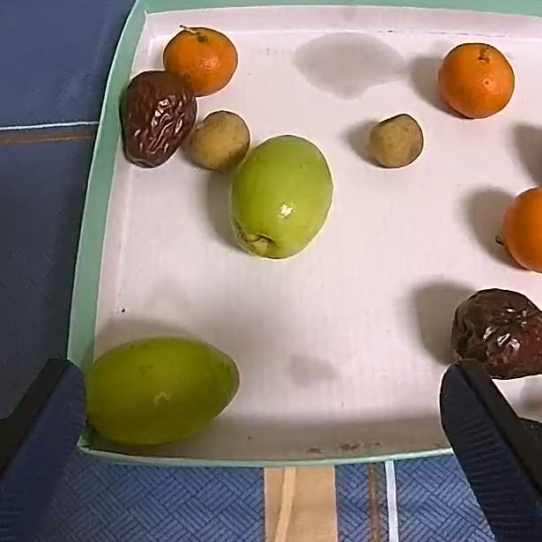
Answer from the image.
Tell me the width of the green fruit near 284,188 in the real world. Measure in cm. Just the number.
3.8
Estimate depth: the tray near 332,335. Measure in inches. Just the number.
8.0
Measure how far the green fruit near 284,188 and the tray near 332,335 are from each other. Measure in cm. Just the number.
5.9
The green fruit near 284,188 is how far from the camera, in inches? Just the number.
7.7
